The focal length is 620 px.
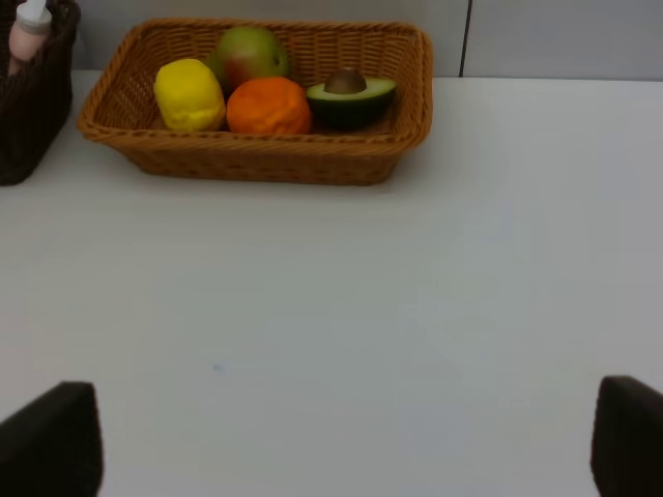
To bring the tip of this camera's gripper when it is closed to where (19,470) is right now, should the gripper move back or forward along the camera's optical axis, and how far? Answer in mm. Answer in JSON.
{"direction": "back", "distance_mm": 30}

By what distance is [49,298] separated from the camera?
489mm

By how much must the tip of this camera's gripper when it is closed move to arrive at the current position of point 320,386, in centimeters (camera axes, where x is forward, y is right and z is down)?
(30.7, -1.2, 6.0)

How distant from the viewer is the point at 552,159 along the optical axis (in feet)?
1.895

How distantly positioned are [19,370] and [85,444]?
38.2 cm

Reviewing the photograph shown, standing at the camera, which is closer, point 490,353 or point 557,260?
point 490,353

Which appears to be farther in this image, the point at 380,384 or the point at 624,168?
the point at 624,168

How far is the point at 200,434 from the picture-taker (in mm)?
406

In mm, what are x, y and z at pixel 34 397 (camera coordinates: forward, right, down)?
(430, -202, 98)

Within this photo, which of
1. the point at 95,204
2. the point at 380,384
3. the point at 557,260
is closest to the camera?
the point at 380,384

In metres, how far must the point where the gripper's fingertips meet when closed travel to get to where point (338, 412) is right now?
0.302

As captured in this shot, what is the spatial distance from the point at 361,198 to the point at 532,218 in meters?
0.147

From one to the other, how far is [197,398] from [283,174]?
0.708 feet

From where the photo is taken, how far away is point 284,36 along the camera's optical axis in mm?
618

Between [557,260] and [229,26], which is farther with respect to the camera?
[229,26]

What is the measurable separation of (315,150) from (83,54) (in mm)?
346

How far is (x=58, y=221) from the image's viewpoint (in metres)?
0.547

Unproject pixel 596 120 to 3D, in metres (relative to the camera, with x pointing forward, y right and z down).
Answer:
(0.613, 0.258, -0.130)

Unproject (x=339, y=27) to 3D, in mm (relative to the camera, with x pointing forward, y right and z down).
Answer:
(610, 8, -220)

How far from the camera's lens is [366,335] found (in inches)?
17.82

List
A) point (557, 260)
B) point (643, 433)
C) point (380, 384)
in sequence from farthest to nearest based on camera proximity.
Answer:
point (557, 260)
point (380, 384)
point (643, 433)

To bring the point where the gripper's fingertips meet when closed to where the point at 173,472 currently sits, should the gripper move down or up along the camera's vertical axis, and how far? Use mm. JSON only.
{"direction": "down", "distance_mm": 105}

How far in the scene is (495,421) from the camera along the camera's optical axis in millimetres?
404

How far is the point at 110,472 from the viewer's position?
39.1 cm

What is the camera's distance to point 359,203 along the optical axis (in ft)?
1.799

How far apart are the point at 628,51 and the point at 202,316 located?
1.629 feet

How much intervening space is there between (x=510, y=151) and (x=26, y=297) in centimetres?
43.6
